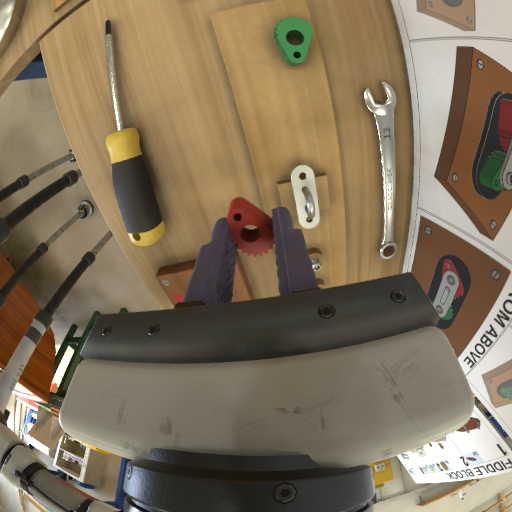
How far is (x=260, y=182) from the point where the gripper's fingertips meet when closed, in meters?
0.052

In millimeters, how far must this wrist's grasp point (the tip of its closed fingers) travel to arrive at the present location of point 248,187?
57

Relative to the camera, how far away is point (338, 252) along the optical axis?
0.740 feet

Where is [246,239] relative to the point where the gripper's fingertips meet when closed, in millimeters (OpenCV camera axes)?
(-5, 9, -7)

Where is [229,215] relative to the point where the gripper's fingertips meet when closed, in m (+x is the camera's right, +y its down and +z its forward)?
(-0.014, -0.003, -0.020)

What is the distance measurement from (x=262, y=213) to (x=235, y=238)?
0.023m

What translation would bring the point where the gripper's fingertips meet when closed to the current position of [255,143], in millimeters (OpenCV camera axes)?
(1, -65, 14)

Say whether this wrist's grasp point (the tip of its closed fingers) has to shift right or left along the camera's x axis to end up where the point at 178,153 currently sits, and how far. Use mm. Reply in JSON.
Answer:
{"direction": "left", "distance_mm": 62}

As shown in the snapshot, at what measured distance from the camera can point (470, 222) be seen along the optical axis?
0.134m

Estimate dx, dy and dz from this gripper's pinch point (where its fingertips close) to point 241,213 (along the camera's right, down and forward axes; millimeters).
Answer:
(-7, -4, -20)

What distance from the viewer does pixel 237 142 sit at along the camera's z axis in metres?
0.170

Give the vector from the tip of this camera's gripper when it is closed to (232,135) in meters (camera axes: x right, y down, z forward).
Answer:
(-0.017, -0.074, 0.016)

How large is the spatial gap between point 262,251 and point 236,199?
0.036 m

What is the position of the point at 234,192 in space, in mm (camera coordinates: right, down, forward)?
(-18, -54, 196)

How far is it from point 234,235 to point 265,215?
2.3cm

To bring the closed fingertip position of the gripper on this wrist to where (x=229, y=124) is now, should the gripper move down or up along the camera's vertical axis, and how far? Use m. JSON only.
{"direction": "up", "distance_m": 0.081}

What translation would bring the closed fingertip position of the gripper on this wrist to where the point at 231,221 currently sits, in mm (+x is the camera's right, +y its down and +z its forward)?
(-13, 0, -17)

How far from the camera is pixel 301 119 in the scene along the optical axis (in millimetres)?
154

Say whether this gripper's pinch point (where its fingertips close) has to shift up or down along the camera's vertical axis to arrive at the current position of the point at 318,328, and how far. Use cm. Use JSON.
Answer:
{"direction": "down", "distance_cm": 3.7}

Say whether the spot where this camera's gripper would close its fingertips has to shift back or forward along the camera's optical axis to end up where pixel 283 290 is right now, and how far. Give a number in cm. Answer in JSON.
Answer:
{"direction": "back", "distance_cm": 6.5}
